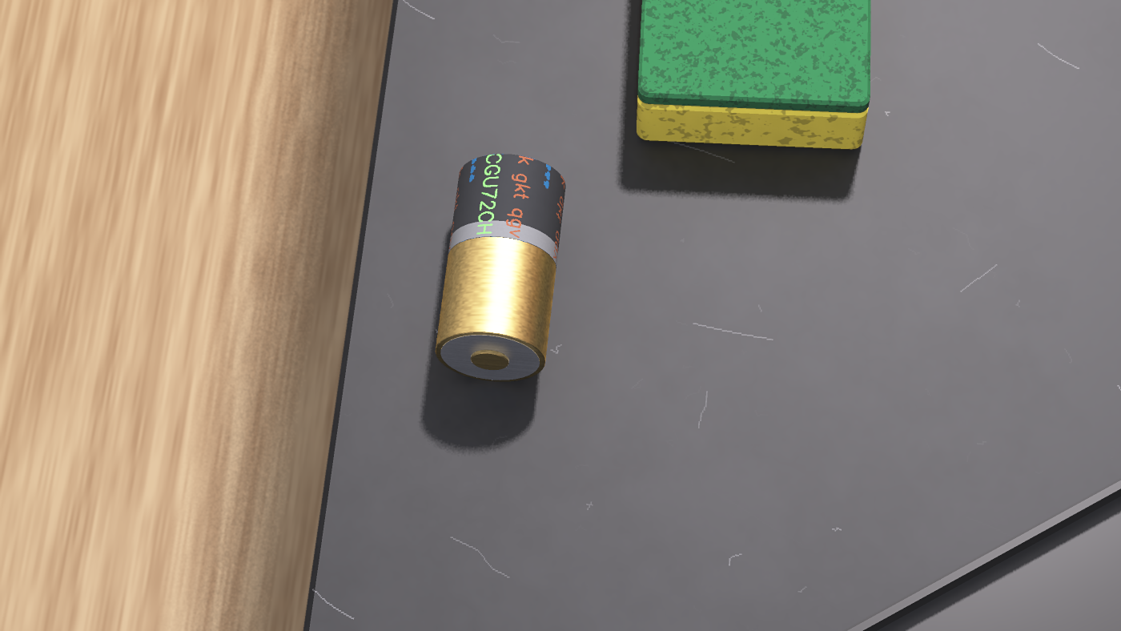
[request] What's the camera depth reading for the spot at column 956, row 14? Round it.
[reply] roughly 94 cm
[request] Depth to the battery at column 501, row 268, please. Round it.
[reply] roughly 86 cm
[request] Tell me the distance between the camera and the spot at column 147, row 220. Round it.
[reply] roughly 162 cm
